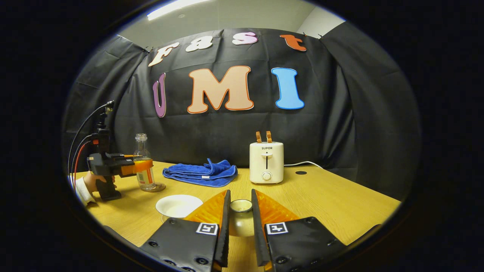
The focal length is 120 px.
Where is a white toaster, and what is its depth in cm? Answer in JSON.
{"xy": [266, 156], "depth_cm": 40.4}
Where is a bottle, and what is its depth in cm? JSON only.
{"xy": [141, 155], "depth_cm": 27.7}
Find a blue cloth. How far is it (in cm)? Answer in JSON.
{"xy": [212, 175], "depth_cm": 49.8}
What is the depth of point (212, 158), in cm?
70.8
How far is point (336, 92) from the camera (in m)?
0.544
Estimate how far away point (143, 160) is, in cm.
27.4
